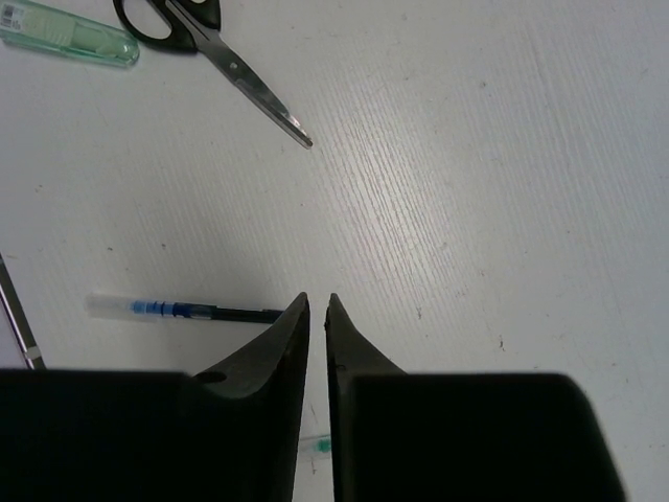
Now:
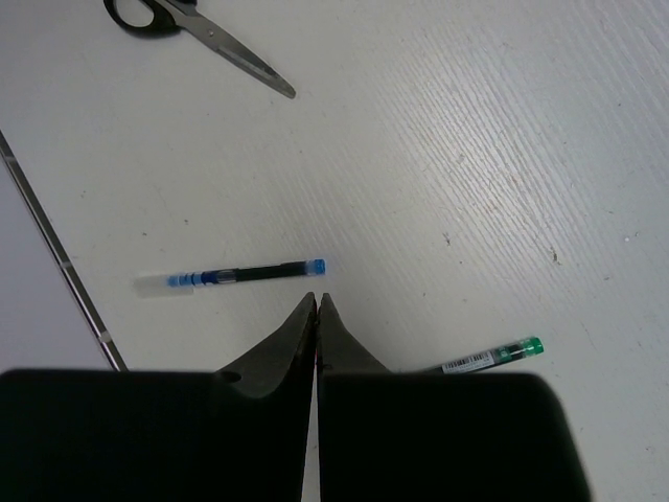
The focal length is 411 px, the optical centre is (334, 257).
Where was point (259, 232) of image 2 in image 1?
[243, 273]
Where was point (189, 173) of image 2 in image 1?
[178, 197]
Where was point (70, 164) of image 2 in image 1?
[29, 151]
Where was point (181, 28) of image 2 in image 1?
[199, 51]
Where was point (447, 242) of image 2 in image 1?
[420, 316]
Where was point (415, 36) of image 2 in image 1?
[427, 129]
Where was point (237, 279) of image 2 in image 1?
[212, 317]
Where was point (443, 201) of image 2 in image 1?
[423, 280]
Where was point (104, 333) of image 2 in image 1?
[32, 348]
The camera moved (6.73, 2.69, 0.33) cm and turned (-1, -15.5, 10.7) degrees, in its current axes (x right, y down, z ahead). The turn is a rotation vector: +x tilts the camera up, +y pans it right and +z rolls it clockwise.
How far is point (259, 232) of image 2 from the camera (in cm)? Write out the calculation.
In image 1: (243, 273)
Lens distortion: small
With the camera's turn undone = (243, 273) rotated by (1, 15.5, -10.7) degrees = (359, 272)
Parallax in x = 359 − 259 = 100 px
Pixels from centre = 359 − 334 = 25 px
Depth = (focal length × move right − pixels from centre × move ahead) ÷ parallax = (411 × 6.73 − 25 × 0.33) ÷ 100 = (2766.03 − 8.25) ÷ 100 = 2757.78 ÷ 100 = 27.6 cm
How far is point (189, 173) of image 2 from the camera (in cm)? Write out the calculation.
In image 1: (178, 197)
Lens distortion: small
With the camera's turn undone = (178, 197) rotated by (1, 15.5, -10.7) degrees = (287, 212)
Parallax in x = 287 − 189 = 98 px
Pixels from centre = 287 − 334 = -47 px
Depth = (focal length × move right − pixels from centre × move ahead) ÷ parallax = (411 × 6.73 − (-47) × 0.33) ÷ 98 = (2766.03 − (-15.51)) ÷ 98 = 2781.54 ÷ 98 = 28.4 cm
